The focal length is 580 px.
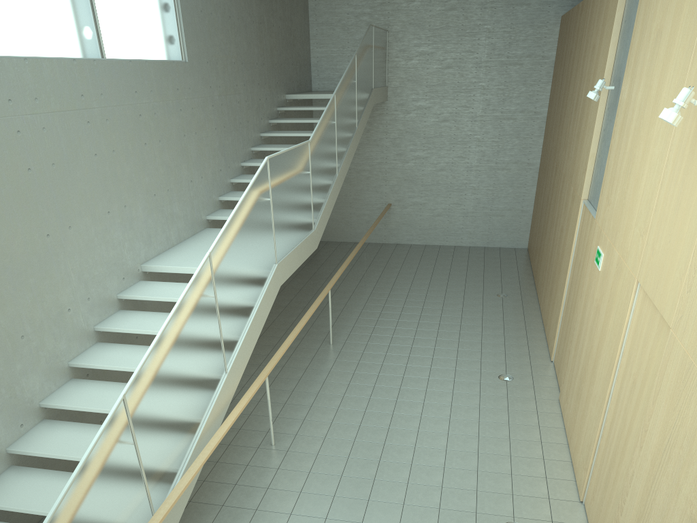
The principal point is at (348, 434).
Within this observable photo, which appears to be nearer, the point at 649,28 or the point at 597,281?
the point at 649,28

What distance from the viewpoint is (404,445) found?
6.07m

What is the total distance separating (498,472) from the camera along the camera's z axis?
563 centimetres

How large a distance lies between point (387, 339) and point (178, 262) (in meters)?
3.25

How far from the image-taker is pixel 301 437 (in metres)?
6.23

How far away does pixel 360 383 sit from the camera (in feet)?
23.9

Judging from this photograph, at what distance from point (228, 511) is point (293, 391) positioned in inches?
92.0

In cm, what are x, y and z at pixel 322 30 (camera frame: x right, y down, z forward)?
(-50, -787, 1126)

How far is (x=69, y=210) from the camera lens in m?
5.13

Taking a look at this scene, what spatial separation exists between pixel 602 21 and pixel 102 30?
17.2ft

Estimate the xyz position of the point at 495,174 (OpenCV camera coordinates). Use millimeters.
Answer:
(3051, -5381, 11973)

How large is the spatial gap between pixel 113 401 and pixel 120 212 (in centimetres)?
217

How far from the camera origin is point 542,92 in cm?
1107

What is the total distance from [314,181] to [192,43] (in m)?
2.16

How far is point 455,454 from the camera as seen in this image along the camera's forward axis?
19.4ft

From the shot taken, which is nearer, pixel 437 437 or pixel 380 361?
pixel 437 437

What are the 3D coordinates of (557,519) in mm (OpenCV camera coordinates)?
(1815, 741, 5030)

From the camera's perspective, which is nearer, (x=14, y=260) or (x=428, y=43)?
(x=14, y=260)

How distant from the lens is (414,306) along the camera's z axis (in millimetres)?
9633

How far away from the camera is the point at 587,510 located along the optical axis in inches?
198

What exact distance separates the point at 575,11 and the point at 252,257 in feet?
23.5

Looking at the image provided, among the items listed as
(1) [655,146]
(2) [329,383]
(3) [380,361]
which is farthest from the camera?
(3) [380,361]

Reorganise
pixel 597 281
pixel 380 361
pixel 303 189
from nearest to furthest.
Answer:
pixel 597 281
pixel 303 189
pixel 380 361
